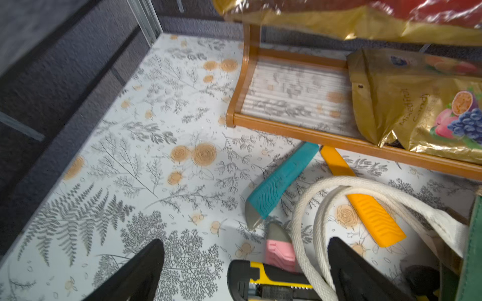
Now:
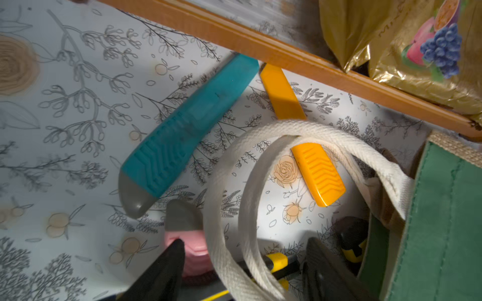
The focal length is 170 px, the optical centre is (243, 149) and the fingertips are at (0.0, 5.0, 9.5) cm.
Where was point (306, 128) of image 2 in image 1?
[353, 180]
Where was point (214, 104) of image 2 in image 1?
[293, 168]
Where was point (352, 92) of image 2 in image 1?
[396, 160]
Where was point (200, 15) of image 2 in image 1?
[282, 126]
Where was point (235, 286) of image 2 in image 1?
[314, 277]
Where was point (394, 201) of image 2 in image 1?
[447, 241]
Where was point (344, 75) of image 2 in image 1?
[381, 149]
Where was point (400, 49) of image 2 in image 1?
[427, 129]
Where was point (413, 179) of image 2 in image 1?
[468, 226]
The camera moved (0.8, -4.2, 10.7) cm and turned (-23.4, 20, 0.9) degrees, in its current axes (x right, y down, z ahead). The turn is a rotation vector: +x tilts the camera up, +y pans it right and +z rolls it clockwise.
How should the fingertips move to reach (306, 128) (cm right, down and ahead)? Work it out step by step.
Match in image 1: (353, 180)
Lens distortion: small
Corrected for the turn = (353, 180) rotated by (23.4, -20, -0.9) degrees = (282, 108)
Disparity in x = 282 - 306 = -24 px
Pixels from centre = 282 - 243 = 39 px
Depth = (focal length * move right - pixels from centre * move ahead) / disparity = (170 * 0.8 - 39 * 10.7) / (-24) = (136 - 417.3) / (-24) = -281.3 / (-24) = 11.7 cm
Right of the camera = (x - centre x) * depth / focal length = (306 - 243) * 11.7 / 170 = 4.3 cm
Down from the camera = (y - centre y) * depth / focal length = (128 - 149) * 11.7 / 170 = -1.4 cm
Offset = (right, down, depth) - fingertips = (4.3, -1.4, 11.7) - (0.0, 5.0, 9.5) = (4.3, -6.4, 2.2) cm
Between the fingers? no
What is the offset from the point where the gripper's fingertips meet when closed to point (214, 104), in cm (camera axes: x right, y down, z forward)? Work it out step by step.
Match in image 1: (293, 168)
Lens distortion: small
Corrected for the turn = (293, 168) rotated by (23.4, -20, -0.9) degrees = (232, 97)
Disparity in x = 232 - 214 = 18 px
Pixels from centre = 232 - 243 = -11 px
Depth = (focal length * move right - pixels from centre * move ahead) / disparity = (170 * 0.8 - (-11) * 10.7) / 18 = (136 - (-117.7)) / 18 = 253.7 / 18 = 14.1 cm
Right of the camera ~ -2.4 cm
Down from the camera ~ -3.5 cm
Offset = (right, down, depth) - fingertips = (-2.4, -3.5, 14.1) - (0.0, 5.0, 9.5) = (-2.4, -8.5, 4.6) cm
Between the fingers? no
